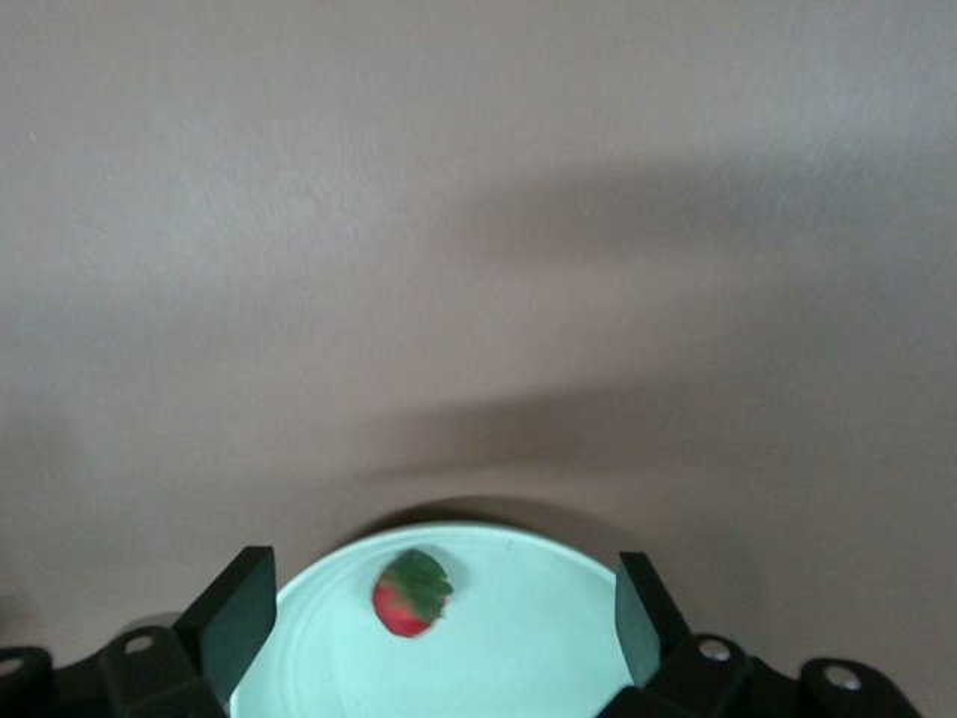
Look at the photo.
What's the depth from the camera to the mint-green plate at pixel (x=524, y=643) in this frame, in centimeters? approx. 26.3cm
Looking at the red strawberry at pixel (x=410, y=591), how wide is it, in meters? approx. 0.031m
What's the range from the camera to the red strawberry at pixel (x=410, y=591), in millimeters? approx. 230mm
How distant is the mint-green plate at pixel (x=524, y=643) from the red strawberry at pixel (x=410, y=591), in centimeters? approx. 6.9cm
